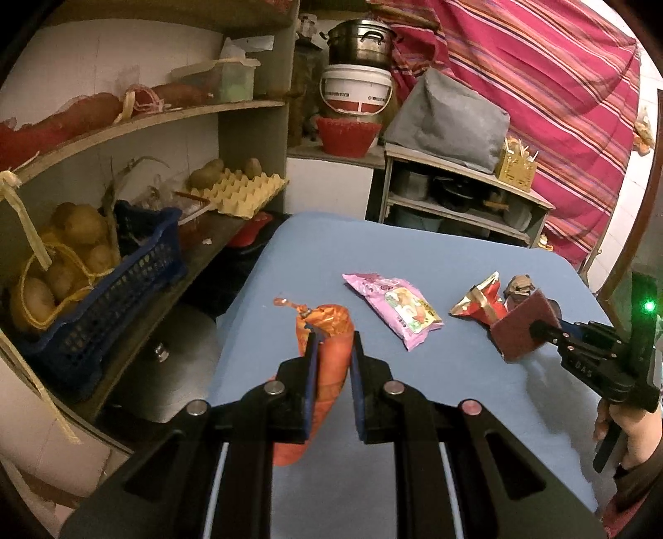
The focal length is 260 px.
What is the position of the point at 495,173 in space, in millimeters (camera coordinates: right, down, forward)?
(672, -407, 835)

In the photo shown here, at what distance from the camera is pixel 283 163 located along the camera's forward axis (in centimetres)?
79.0

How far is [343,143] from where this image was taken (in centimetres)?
78.6

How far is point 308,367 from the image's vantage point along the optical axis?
0.089 meters

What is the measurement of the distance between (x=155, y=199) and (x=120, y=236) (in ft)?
0.399

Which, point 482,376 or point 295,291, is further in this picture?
point 295,291

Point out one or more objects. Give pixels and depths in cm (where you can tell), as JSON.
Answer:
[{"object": "orange snack wrapper", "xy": [330, 331], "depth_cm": 12.2}, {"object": "blue crate", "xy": [112, 286]}, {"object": "blue table", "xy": [445, 373], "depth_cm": 23.6}, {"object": "egg tray", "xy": [249, 191], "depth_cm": 69.2}]

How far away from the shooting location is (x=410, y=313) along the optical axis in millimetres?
272

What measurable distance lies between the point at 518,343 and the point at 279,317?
284 millimetres

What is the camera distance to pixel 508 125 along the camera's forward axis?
0.710m

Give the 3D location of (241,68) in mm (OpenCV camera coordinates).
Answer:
(-221, -497, 446)

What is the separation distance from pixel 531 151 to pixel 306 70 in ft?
3.982

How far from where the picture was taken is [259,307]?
291mm

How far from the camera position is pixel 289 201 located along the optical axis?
90.3cm

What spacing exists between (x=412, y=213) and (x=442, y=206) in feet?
0.591

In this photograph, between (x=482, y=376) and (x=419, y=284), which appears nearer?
(x=482, y=376)

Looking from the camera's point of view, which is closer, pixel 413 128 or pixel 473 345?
pixel 473 345

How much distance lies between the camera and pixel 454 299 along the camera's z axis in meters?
0.326
